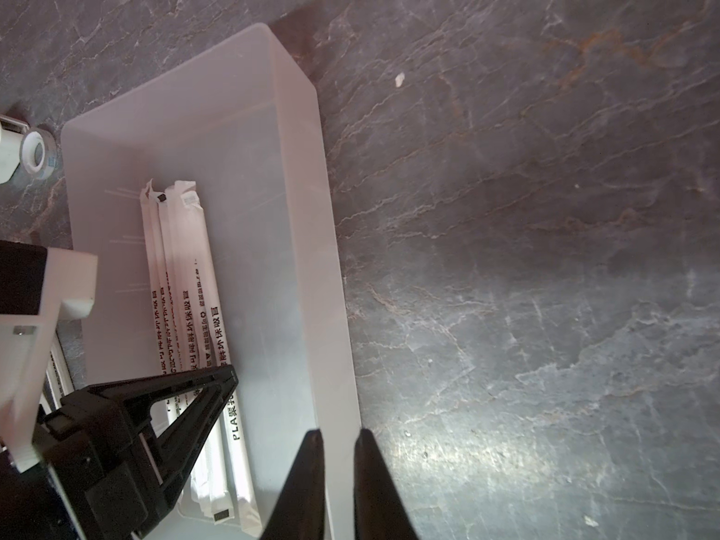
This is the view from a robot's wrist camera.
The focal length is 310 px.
**Question:** Does the tape roll lie left or right of the jaws? Tell me briefly.
**Answer:** Left, I think.

**Question:** Does the translucent storage box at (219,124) lie left or right of the jaws? Tell me briefly.
**Answer:** Left, I think.

**Question:** What's the along-axis gap between the gripper tips and the tape roll? Tell me briefly.
**Answer:** Estimated 28.0 cm.

**Question:** What depth would a depth sensor at the camera report for the translucent storage box? Tell me briefly.
**Answer:** Looks like 23.5 cm.

